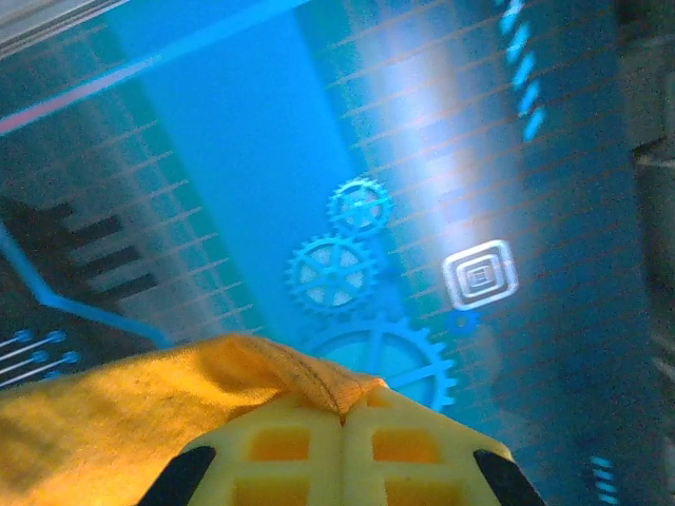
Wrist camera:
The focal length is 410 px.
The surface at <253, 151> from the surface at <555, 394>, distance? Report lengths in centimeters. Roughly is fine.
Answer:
60 cm
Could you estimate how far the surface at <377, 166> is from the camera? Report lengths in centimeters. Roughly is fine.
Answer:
51 cm
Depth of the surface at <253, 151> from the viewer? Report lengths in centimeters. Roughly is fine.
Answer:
49 cm
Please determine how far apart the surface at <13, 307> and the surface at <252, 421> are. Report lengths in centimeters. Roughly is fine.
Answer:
64 cm
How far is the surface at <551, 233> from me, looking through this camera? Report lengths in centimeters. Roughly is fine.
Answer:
55 cm
